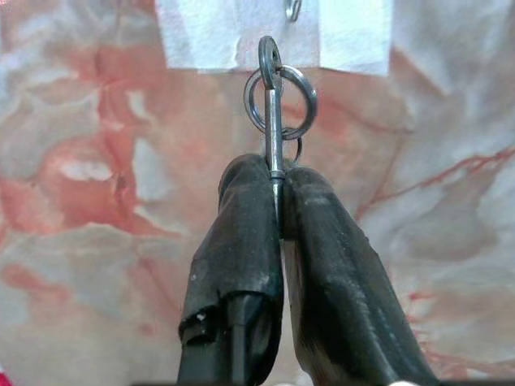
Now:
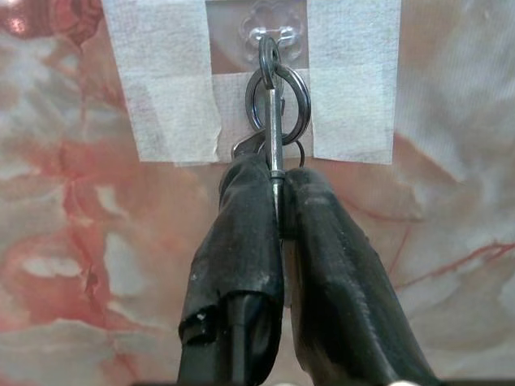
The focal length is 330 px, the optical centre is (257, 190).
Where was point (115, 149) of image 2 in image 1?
[146, 56]
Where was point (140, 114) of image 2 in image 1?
[168, 21]
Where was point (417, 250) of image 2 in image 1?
[408, 160]
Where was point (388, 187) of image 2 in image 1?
[384, 98]
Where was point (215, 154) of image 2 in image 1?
[234, 61]
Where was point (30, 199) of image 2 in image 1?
[68, 103]
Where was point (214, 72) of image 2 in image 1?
out of view
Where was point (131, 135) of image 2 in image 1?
[161, 42]
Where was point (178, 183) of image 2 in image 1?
[200, 90]
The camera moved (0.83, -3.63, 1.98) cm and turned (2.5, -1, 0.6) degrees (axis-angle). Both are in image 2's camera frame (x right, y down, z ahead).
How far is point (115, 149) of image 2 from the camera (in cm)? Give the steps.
In image 1: (146, 56)
Lens distortion: small
Without the rotation = (146, 56) rotated by (-2.5, 1, -0.6) degrees = (153, 74)
Parallax in y = 74 - 149 = -75 px
Pixels from centre = 74 - 190 = -116 px
Depth = (focal length · move down - pixels from centre · move ahead) / parallax = (330 · (-3.63) - (-116) · 1.98) / (-75) = (-1197.9 - (-229.68)) / (-75) = -968.22 / (-75) = 12.9 cm
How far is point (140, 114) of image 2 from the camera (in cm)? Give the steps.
In image 1: (168, 21)
Lens distortion: small
Without the rotation = (168, 21) rotated by (-2.5, 1, -0.6) degrees = (174, 40)
Parallax in y = 40 - 114 = -74 px
Pixels from centre = 40 - 190 = -150 px
Depth = (focal length · move down - pixels from centre · move ahead) / parallax = (330 · (-3.63) - (-150) · 1.98) / (-74) = (-1197.9 - (-297)) / (-74) = -900.9 / (-74) = 12.2 cm
